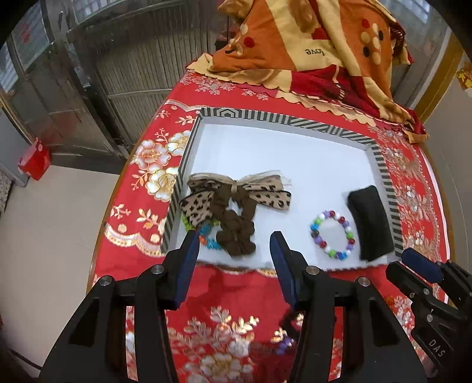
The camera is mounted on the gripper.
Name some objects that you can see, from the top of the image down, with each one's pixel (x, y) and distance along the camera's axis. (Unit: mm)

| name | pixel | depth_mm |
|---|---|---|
| white tray | [323, 163] | 271 |
| leopard print bow | [266, 188] | 218 |
| black fabric pouch | [365, 205] | 211 |
| colorful bead bracelet | [205, 229] | 203 |
| brown scrunchie | [235, 233] | 193 |
| colorful bead bracelet | [332, 254] | 201 |

